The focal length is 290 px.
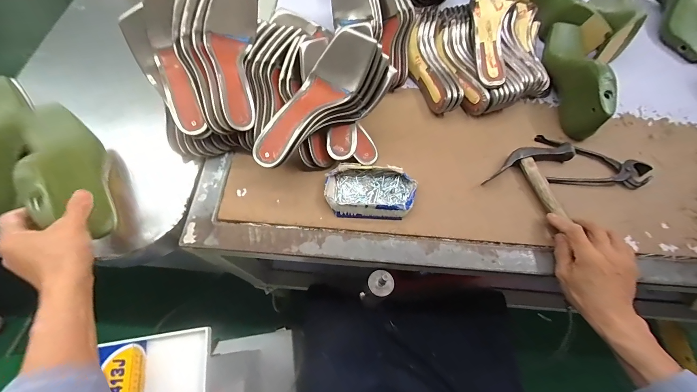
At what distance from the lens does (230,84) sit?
1.434 ft

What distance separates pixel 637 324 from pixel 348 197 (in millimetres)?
385

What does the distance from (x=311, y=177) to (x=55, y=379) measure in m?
0.343

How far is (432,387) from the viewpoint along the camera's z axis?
1.693 feet

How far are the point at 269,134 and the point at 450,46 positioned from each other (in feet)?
1.194

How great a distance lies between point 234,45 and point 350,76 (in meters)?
0.202

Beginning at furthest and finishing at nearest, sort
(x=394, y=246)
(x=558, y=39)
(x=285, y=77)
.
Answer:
1. (x=558, y=39)
2. (x=285, y=77)
3. (x=394, y=246)

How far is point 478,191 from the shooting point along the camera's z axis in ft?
1.533

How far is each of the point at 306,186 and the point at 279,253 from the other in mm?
110

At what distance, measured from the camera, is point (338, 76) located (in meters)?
0.425

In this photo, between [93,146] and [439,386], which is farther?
[439,386]

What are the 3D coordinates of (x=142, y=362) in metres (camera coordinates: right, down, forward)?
(-0.307, 0.248, 0.436)

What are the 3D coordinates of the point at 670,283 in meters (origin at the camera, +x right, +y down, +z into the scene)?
(0.446, 0.121, 0.406)

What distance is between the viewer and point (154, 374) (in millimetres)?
437

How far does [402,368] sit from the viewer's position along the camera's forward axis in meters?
0.540

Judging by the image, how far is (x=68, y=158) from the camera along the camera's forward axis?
1.312ft

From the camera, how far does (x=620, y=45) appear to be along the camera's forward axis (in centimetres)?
55.5

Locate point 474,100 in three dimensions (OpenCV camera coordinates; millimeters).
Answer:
(218, -166, 510)

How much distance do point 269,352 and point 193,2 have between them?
0.901m

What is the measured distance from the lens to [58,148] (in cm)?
39.8

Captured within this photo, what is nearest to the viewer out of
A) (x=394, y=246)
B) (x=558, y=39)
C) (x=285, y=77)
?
(x=394, y=246)

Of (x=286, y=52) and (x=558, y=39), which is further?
(x=558, y=39)

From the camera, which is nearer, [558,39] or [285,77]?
[285,77]
